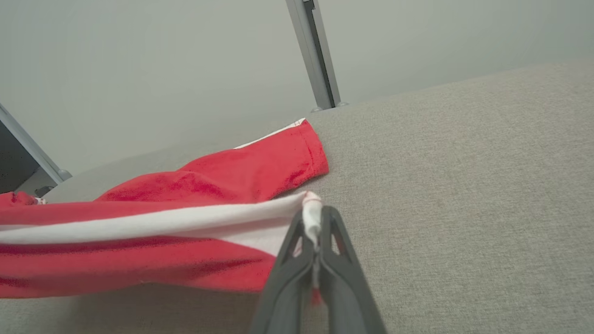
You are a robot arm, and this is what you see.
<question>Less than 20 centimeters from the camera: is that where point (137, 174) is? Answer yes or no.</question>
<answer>no</answer>
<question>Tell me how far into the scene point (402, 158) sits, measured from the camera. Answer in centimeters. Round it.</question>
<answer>approx. 31 centimeters</answer>
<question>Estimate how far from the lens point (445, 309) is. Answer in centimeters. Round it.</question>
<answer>approx. 18 centimeters</answer>
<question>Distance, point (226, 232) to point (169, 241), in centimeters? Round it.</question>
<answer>approx. 3 centimeters</answer>
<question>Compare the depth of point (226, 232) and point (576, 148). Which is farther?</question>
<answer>point (576, 148)</answer>
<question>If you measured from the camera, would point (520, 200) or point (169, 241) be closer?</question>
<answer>point (169, 241)</answer>
